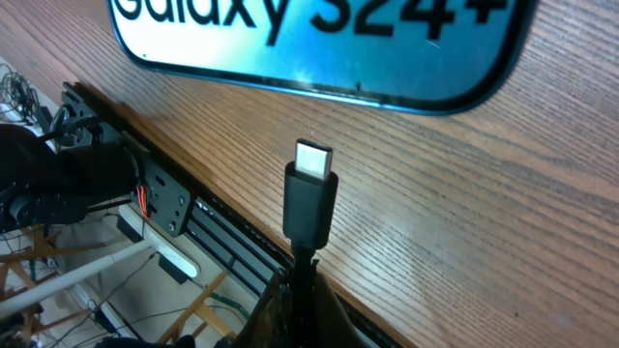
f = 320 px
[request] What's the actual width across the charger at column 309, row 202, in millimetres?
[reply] 14 mm
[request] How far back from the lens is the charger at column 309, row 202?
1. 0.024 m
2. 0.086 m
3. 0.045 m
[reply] 2
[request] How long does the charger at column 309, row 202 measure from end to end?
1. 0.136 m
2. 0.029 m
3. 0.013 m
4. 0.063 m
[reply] 2
